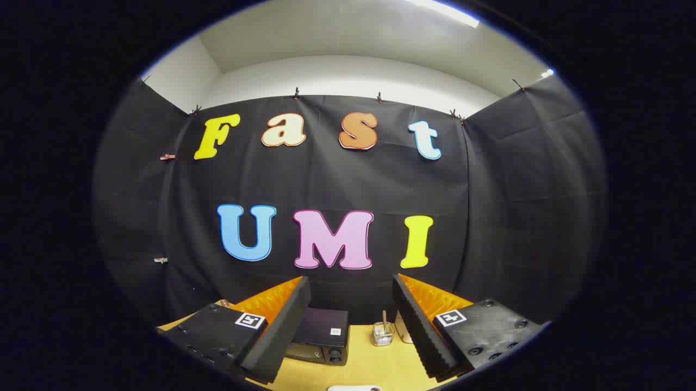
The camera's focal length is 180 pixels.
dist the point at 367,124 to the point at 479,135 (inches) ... 29.1
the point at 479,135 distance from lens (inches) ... 32.9
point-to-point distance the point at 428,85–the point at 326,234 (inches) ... 54.3
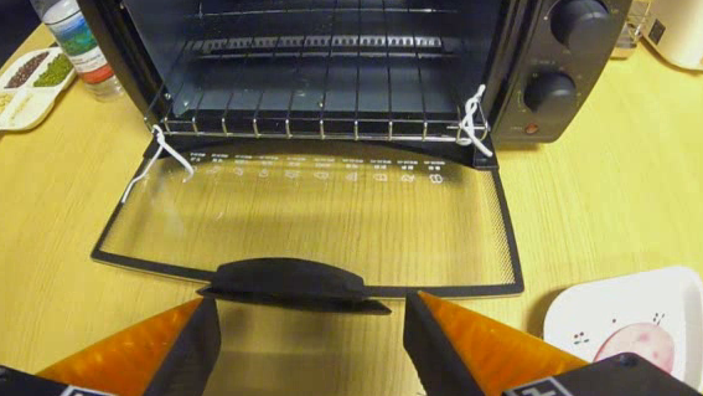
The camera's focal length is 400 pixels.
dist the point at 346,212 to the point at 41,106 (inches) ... 14.4
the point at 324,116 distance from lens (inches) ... 10.2
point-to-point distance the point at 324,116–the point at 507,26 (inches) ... 5.3
